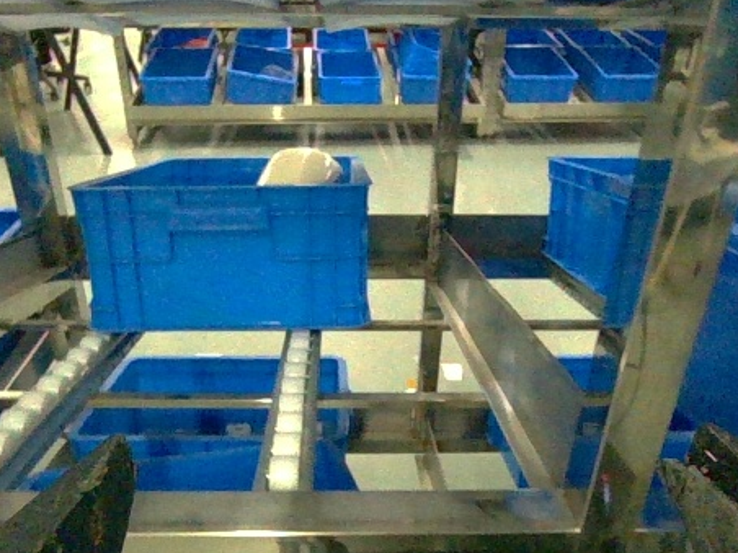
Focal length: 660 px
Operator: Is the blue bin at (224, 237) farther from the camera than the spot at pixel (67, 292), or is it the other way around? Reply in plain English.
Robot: Between the blue bin at (224, 237) and the spot at pixel (67, 292), the object deeper in the scene is the spot at pixel (67, 292).
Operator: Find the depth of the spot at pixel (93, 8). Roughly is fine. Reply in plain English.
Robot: The photo places the spot at pixel (93, 8) at a depth of 28 inches.
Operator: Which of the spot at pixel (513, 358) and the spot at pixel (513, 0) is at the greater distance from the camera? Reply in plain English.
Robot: For the spot at pixel (513, 358) versus the spot at pixel (513, 0), the deeper object is the spot at pixel (513, 0).
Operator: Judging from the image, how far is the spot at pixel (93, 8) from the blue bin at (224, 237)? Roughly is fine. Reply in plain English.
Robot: From the spot at pixel (93, 8) to the blue bin at (224, 237) it is 11 inches.
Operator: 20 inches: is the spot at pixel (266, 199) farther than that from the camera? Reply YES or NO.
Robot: YES
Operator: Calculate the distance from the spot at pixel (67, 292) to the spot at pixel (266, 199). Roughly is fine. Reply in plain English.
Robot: The real-world distance between the spot at pixel (67, 292) and the spot at pixel (266, 199) is approximately 23 inches.
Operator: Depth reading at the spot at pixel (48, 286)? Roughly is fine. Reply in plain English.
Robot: In camera coordinates, the spot at pixel (48, 286) has a depth of 40 inches.
